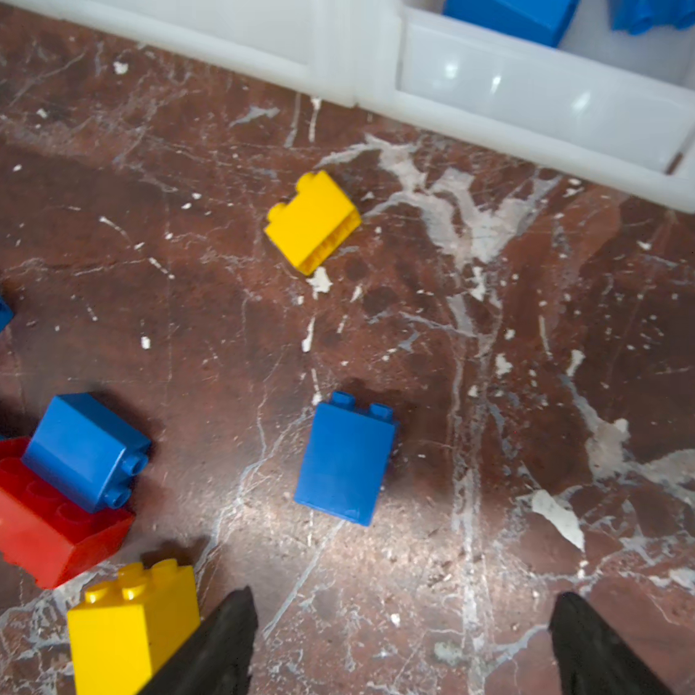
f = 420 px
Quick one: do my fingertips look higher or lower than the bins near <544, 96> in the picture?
In the picture, the fingertips appear lower than the bins near <544, 96>.

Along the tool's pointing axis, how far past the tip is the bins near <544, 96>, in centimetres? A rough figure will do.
Still 9 centimetres.

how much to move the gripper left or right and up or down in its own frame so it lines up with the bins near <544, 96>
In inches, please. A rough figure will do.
The in-plane displacement from the gripper axis to the bins near <544, 96> amounts to 2 inches to the right and 4 inches up.

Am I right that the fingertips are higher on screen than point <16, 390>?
No.

